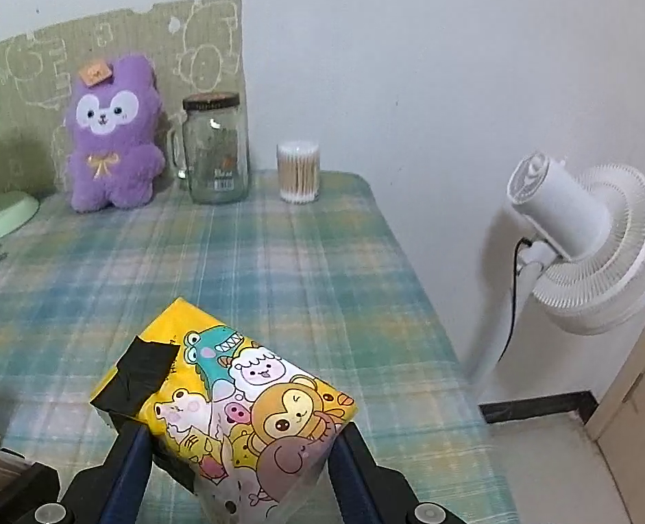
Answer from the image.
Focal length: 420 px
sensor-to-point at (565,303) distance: 575 mm
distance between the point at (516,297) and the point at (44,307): 673 mm
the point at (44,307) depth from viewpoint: 349 mm
